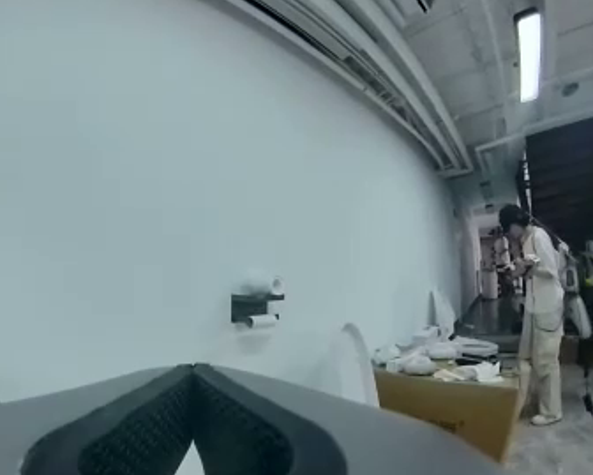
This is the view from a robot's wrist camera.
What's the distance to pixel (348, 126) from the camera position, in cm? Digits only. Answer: 183.9
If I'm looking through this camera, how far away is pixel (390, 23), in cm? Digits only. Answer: 141.5
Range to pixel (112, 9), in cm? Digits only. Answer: 63.7
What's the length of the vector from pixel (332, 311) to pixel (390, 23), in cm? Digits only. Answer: 167.2
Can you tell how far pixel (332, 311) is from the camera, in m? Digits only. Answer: 1.355
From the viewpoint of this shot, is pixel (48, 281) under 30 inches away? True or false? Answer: True
